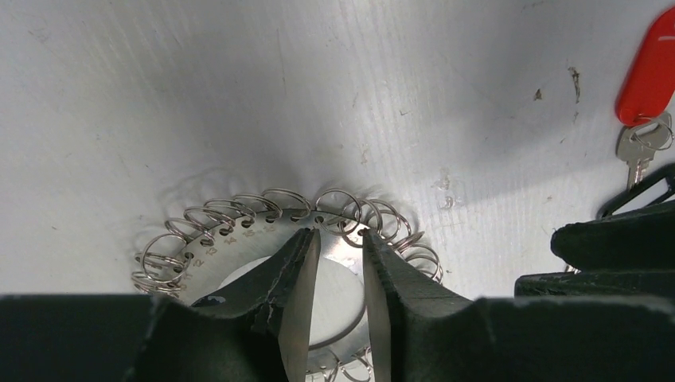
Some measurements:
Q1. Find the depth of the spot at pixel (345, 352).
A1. 20.5 centimeters

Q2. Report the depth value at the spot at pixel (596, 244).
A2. 10.8 centimeters

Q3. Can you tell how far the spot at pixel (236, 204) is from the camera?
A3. 14.1 centimeters

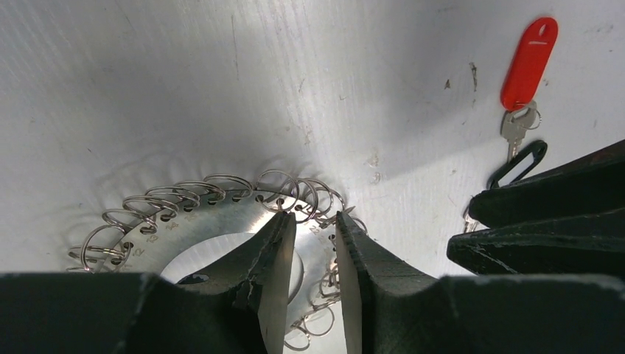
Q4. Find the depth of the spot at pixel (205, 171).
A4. 13.0 centimeters

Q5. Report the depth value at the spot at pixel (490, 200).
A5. 13.2 centimeters

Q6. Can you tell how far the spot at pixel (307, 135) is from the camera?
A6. 13.5 centimeters

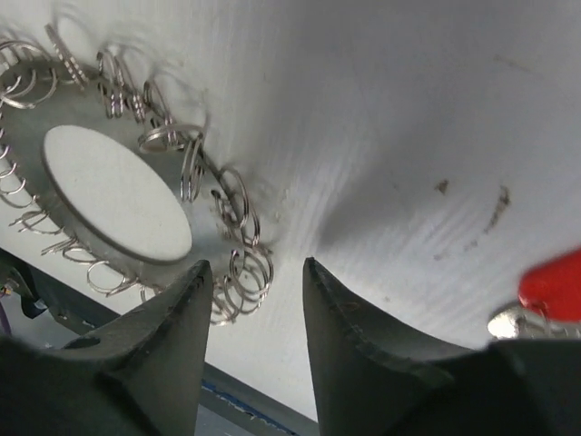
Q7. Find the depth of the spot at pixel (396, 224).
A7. 13.4 centimeters

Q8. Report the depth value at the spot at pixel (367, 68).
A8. 10.2 centimeters

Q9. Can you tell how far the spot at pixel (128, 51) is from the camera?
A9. 12.6 centimeters

